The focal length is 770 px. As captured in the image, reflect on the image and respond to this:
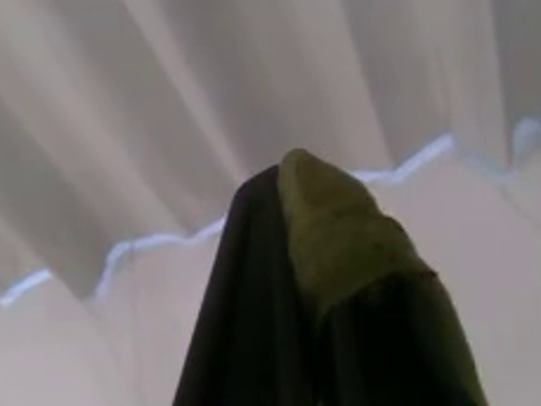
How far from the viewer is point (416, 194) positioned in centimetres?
141.8

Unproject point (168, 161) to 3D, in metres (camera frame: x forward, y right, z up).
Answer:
(1.338, -0.178, 0.073)

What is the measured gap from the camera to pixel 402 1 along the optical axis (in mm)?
1160

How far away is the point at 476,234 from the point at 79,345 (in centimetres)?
75.9

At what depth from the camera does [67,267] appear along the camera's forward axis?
1.43 m

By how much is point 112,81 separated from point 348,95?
39.0cm

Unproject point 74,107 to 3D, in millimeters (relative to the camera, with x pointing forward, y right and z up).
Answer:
(1206, -312, 153)

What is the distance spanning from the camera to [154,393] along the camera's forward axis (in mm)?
1343

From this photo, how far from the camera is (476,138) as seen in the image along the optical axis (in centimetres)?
137.5

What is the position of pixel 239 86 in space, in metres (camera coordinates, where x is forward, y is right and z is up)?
(1.209, -0.048, 0.185)

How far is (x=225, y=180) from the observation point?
139.6 centimetres

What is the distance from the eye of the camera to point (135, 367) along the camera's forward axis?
1.38 m

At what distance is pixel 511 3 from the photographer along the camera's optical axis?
1.14 metres

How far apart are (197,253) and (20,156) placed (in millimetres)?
390

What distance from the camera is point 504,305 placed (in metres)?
1.26

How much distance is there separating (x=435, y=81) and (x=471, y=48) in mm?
126
